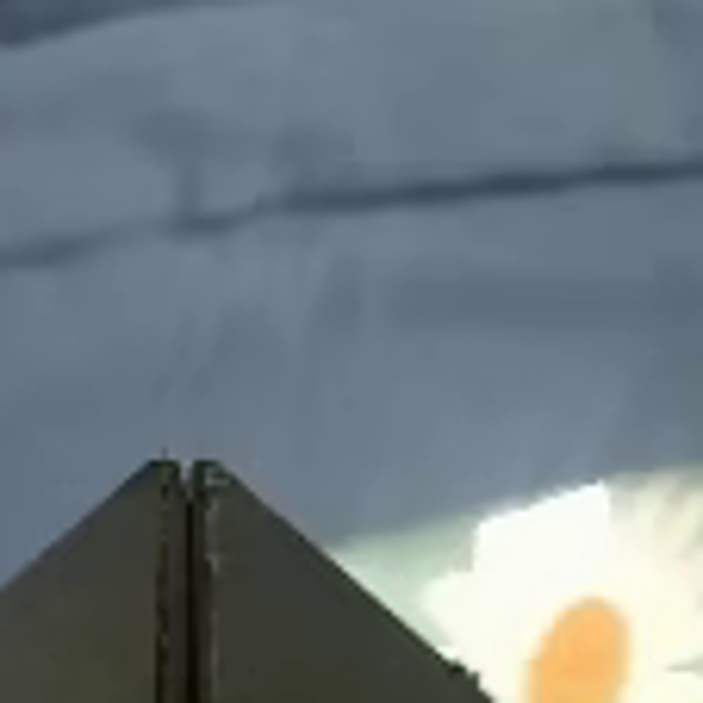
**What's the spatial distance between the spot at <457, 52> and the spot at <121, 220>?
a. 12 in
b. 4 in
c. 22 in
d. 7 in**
b

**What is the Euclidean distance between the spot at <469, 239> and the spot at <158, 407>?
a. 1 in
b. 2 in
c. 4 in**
c

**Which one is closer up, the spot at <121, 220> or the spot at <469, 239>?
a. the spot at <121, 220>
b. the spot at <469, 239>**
a

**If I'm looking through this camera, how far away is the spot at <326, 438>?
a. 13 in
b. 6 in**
a

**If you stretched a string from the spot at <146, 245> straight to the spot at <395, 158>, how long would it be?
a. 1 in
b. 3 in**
b

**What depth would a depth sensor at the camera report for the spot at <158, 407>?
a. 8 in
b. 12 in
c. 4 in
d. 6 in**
b

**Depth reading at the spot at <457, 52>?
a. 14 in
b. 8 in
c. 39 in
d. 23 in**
a

